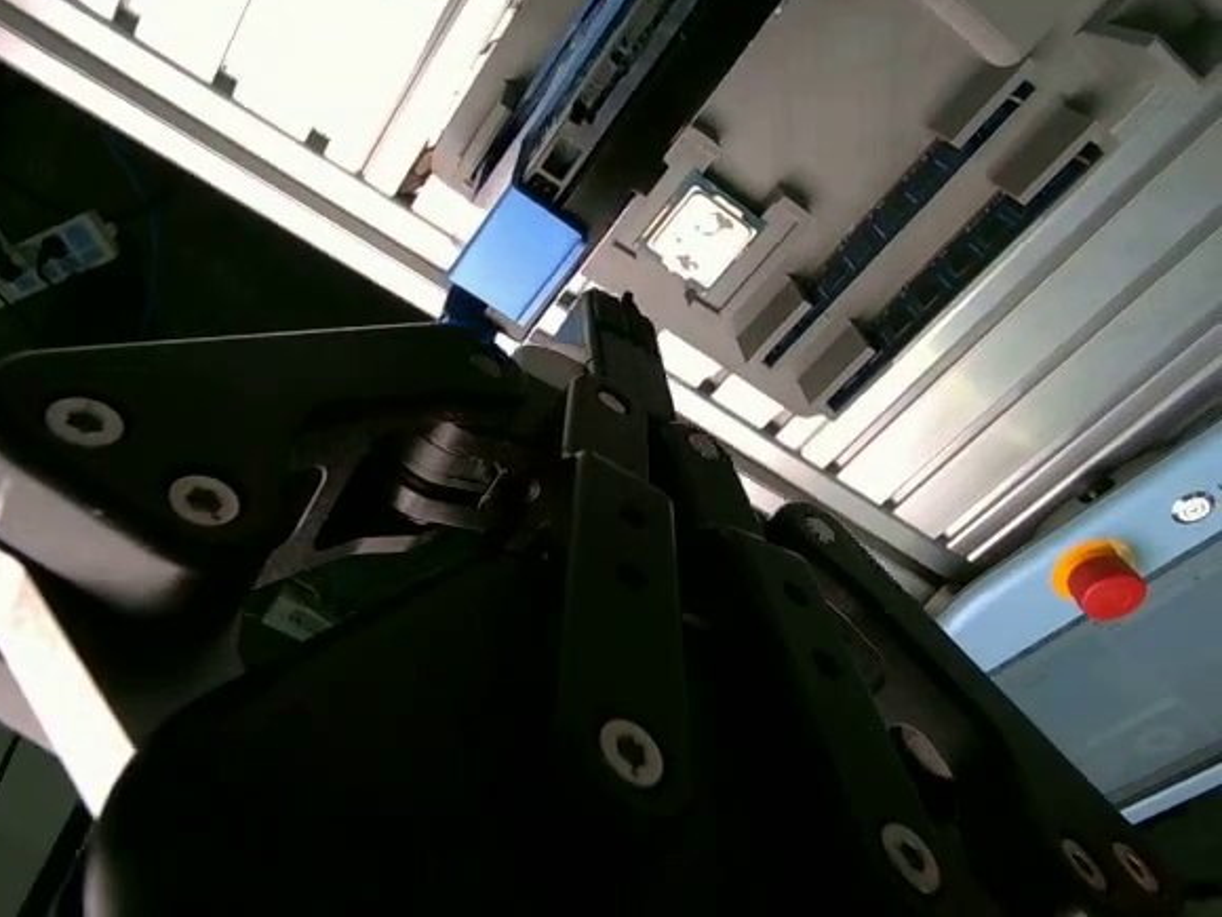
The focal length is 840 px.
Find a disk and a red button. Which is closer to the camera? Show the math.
Disk: pixel (510, 270), depth ≈ 18.6 cm
Red button: pixel (1100, 584), depth ≈ 37.4 cm
Depths: 18.6 < 37.4
Closer to the camera: disk
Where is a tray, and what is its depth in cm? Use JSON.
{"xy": [885, 116], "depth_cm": 31.4}
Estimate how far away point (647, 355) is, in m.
0.153
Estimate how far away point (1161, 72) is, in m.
0.283
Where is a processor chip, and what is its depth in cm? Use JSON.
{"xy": [700, 235], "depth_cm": 32.7}
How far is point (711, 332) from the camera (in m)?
0.361
